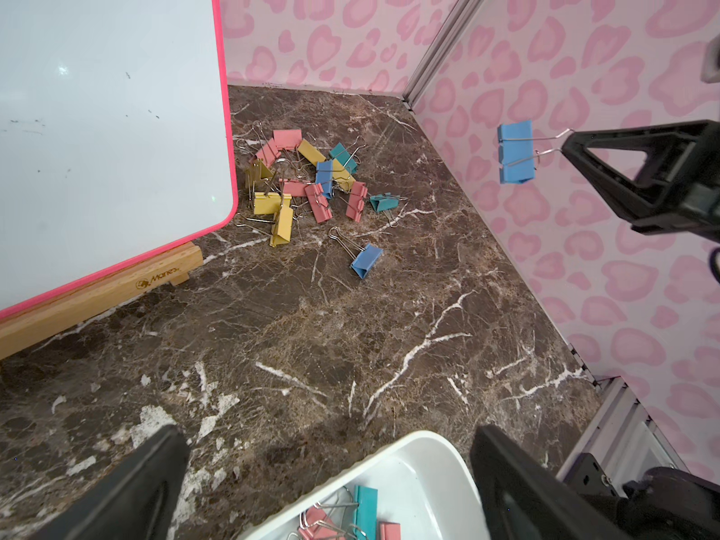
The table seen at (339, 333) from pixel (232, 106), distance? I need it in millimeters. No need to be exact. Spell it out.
Three hundred seventy millimetres.
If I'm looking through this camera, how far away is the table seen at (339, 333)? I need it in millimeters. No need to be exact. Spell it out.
Three hundred seventy-three millimetres.
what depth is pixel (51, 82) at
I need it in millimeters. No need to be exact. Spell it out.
One hundred fifty-nine millimetres.
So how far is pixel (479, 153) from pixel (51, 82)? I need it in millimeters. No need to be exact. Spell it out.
Seven hundred thirty-two millimetres.
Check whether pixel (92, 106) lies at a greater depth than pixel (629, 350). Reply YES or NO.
NO.
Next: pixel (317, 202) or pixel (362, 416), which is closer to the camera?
Pixel (362, 416).
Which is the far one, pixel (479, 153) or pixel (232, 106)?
Pixel (479, 153).
